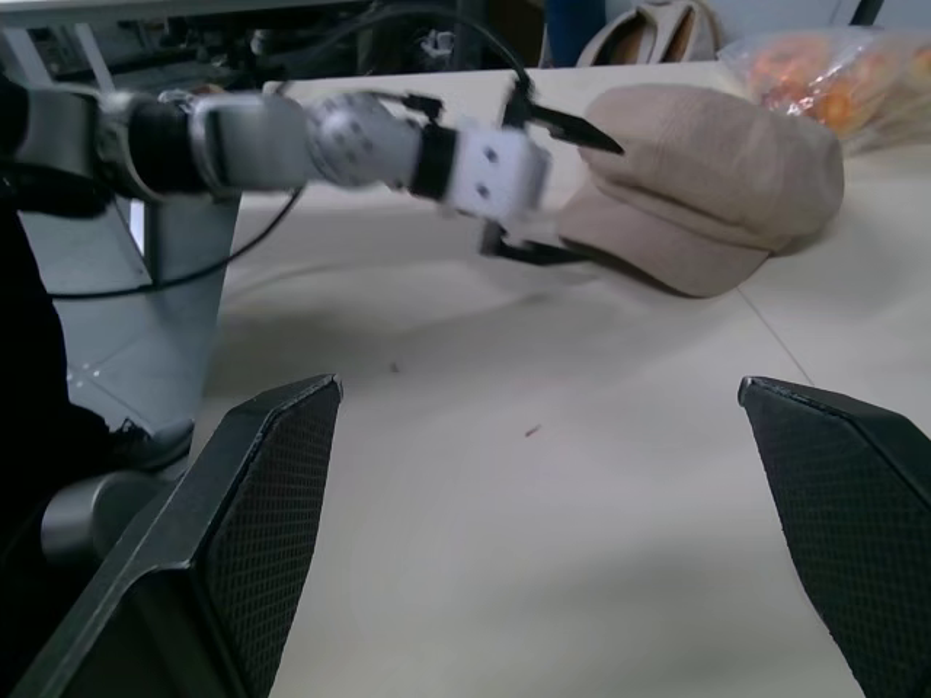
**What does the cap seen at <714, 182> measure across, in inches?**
approx. 7.7 in

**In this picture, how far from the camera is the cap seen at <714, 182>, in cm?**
approx. 41.2 cm

